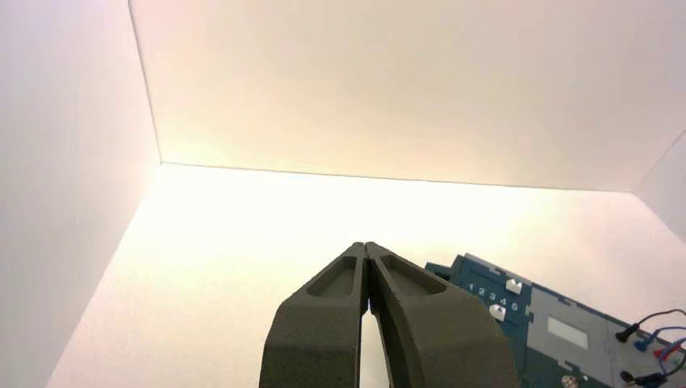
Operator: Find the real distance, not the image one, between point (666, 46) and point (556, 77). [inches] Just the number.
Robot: 7.6
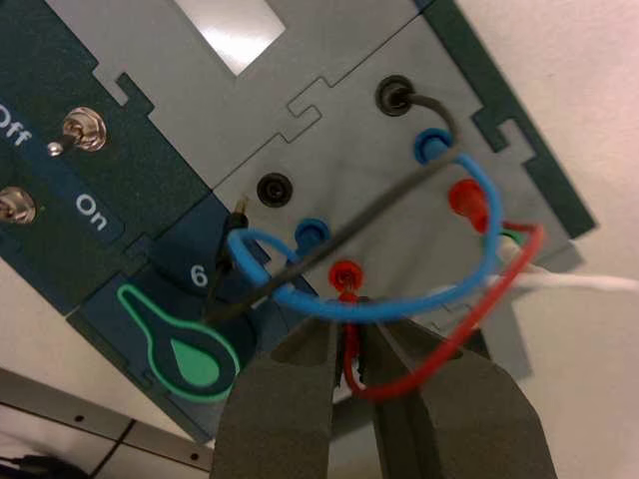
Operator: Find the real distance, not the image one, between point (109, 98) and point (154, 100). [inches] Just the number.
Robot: 0.7
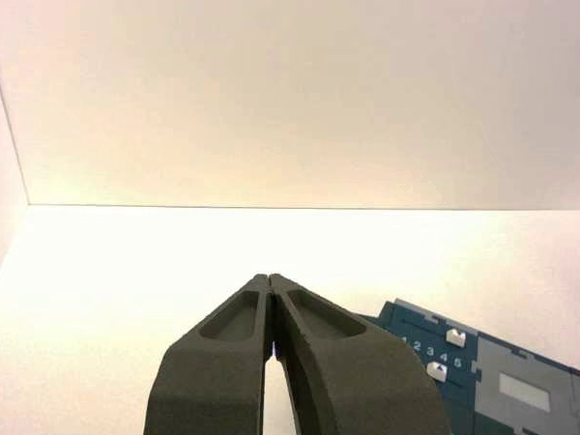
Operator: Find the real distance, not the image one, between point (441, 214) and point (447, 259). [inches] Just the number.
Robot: 4.9
